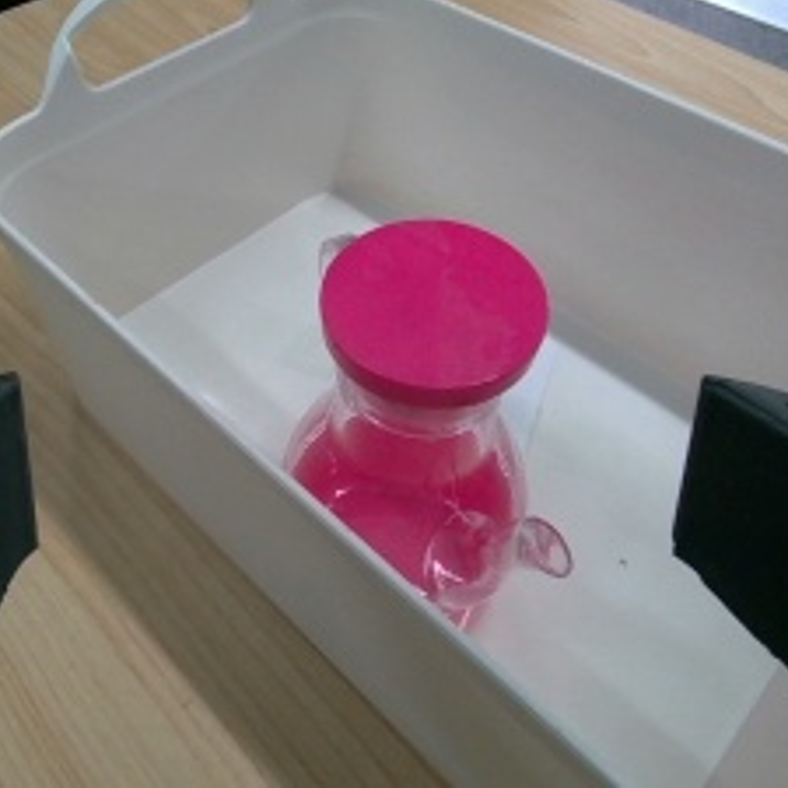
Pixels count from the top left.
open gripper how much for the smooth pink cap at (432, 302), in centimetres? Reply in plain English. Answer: The real width of the smooth pink cap at (432, 302) is roughly 4.2 centimetres.
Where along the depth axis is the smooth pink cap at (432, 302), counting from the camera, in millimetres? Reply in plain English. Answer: Relative to the camera, the smooth pink cap at (432, 302) sits at a depth of 144 millimetres.
